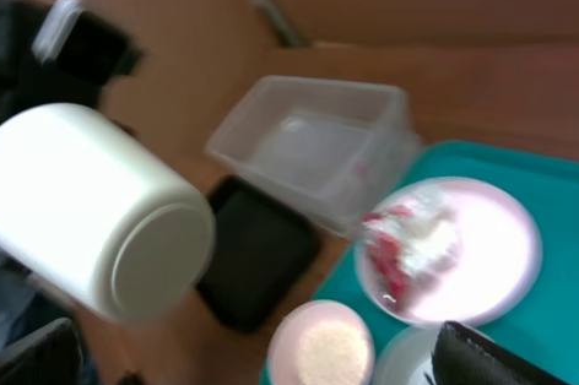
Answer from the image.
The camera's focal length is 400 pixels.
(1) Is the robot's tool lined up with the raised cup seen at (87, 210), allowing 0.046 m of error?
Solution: no
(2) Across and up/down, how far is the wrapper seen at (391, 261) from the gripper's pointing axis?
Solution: right by 0.148 m, then down by 0.176 m
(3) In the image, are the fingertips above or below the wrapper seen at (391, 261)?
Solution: below
